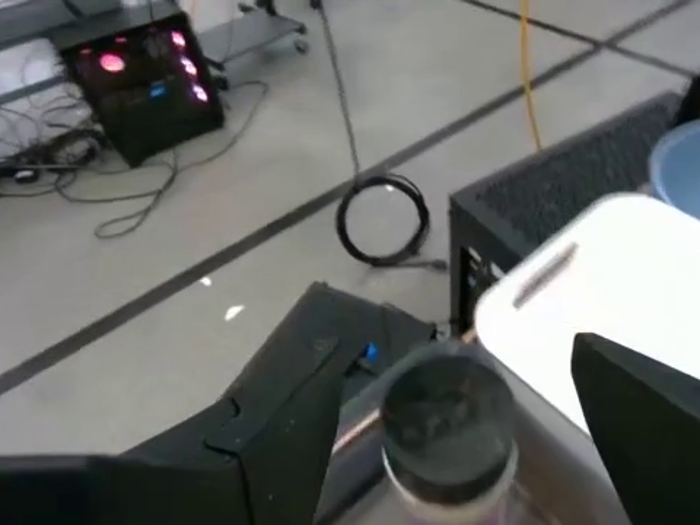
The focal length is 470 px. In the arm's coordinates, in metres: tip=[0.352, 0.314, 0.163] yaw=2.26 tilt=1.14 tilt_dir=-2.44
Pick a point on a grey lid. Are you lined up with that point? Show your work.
Grey lid: pixel (444, 419)
Where the gripper would land if it went straight down: (451, 439)
Gap right in the picture ≈ -0.002 m
Gap up in the picture ≈ 0.007 m
Picture right, in the arm's axes = (cos(yaw), sin(yaw)) = (cos(2.26), sin(2.26)) = (-0.636, 0.772)
Picture up, in the arm's axes = (-sin(yaw), cos(yaw)) = (-0.772, -0.636)
Move = gap right × picture right + gap up × picture up = -0.002 × (-0.636, 0.772) + 0.007 × (-0.772, -0.636) = (-0.004, -0.006) m
Target = tip + move = (0.352, 0.314) + (-0.004, -0.006) = (0.348, 0.308) m
Length of the move = √((-0.004)² + (-0.006)²) = 0.007 m
Lined up (within 0.02 m)? 0.007 < 0.02, so yes
